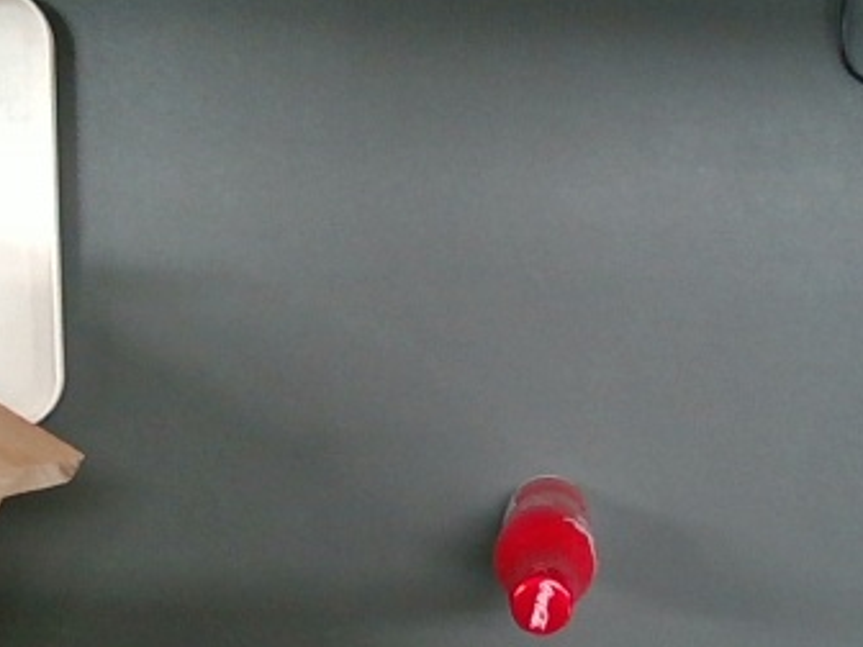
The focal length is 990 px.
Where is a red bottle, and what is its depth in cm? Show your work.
Pixel: (543, 553)
Endpoints: (494, 555), (597, 555)
Size in the image = 597 - 494 = 103 px
True size ≈ 5.0 cm
Distance from the camera = focal length × true size / size in the image = 990 × 5.0 / 103 = 48.1 cm
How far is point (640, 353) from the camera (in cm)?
60.2
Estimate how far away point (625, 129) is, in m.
0.589
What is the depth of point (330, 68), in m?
0.590
